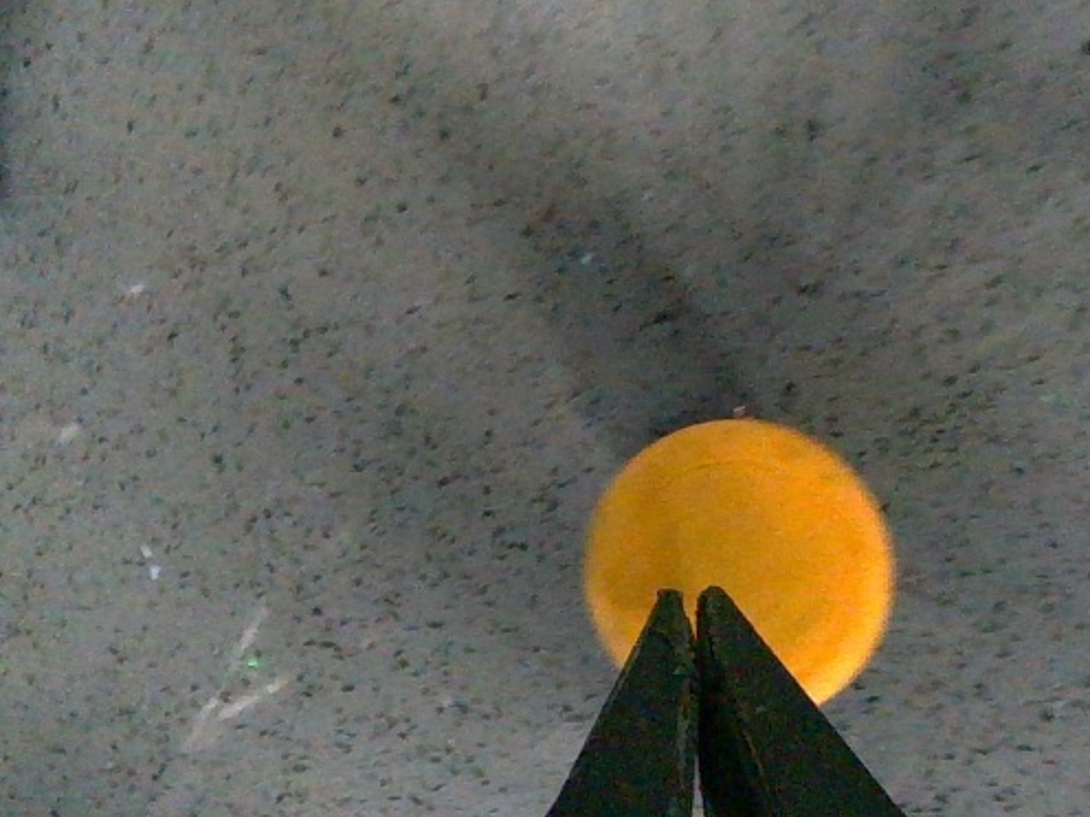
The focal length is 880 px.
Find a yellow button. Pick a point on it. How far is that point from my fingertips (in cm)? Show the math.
Where the fingertips would meet: pixel (691, 615), depth ≈ 10.0 cm
Yellow button: pixel (741, 506), depth ≈ 10.9 cm
Forward = object depth - fingertip depth = 10.9 - 10.0 = 0.9 cm
Right of the fingertips ≈ 0.7 cm
Down from the fingertips ≈ -1.2 cm
Distance = √(forward² + right² + down²) = √(0.9² + 0.7² + (-1.2)²) = 1.7 cm
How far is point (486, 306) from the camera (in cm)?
19.2
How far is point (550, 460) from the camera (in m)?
0.187
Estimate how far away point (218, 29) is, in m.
0.205
